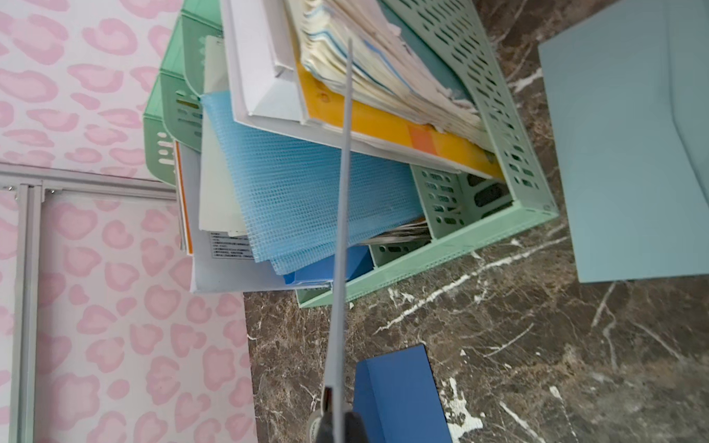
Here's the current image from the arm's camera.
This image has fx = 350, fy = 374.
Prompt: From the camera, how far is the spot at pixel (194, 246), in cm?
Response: 33.8 cm

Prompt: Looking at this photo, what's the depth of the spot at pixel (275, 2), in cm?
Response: 21.7 cm

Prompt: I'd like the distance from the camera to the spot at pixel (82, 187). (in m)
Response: 0.663 m

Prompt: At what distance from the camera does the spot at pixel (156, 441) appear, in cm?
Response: 66.1 cm

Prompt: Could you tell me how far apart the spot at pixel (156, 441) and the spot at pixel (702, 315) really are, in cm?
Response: 83.1 cm

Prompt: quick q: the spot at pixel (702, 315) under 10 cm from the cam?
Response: no

